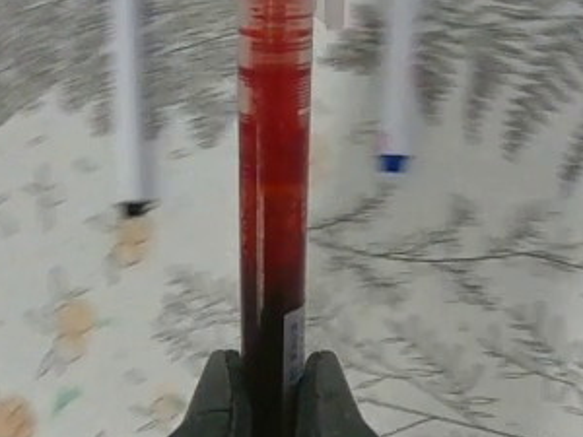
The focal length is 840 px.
Seen from the camera, the spot at (4, 317) lies at a depth of 28.2 cm.
The spot at (533, 12) is at a depth of 24.8 cm.
The estimated depth of the spot at (554, 33) from the camera is 24.7 cm.
The camera depth at the spot at (185, 70) is 27.1 cm.
Measured from the camera, the spot at (409, 247) is 25.4 cm away.
Along the camera's viewing axis, the spot at (119, 8) is 26.6 cm out.
